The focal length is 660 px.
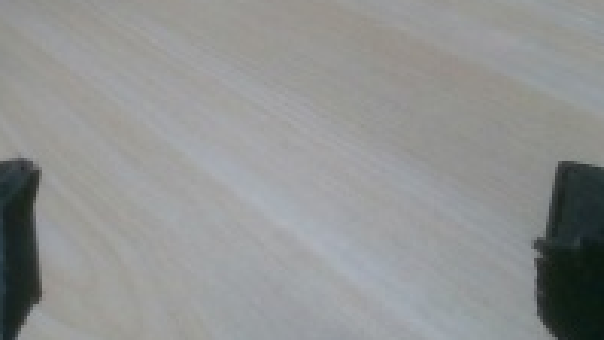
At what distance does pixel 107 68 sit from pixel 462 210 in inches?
5.35

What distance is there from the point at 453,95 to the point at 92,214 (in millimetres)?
113

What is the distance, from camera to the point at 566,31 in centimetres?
21.1

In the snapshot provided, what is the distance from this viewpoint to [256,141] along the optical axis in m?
0.202

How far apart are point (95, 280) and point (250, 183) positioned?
5.1 centimetres

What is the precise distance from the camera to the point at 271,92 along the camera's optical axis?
215 millimetres

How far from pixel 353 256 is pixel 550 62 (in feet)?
0.286

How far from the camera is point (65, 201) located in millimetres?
198

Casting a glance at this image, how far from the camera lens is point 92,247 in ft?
0.610

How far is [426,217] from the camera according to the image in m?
0.177

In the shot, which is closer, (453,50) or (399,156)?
(399,156)

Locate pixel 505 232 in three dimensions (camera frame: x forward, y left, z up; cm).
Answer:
(17.1, -5.0, -1.5)

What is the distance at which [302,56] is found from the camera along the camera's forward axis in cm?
22.3

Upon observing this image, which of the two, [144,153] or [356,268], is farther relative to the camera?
[144,153]

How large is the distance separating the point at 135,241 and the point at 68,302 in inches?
0.97

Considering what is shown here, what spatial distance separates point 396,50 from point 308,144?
1.84 inches

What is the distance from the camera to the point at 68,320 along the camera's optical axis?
6.76 inches

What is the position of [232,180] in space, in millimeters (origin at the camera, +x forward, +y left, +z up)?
(194, 21, -3)

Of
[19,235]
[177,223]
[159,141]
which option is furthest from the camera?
[159,141]

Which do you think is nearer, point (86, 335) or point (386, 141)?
point (86, 335)

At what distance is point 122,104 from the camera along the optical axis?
0.222 m

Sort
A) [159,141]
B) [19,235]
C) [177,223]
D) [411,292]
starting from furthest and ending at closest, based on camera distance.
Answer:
1. [159,141]
2. [177,223]
3. [411,292]
4. [19,235]

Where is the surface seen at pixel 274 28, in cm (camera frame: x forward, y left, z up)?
(23.4, 1.0, 5.0)
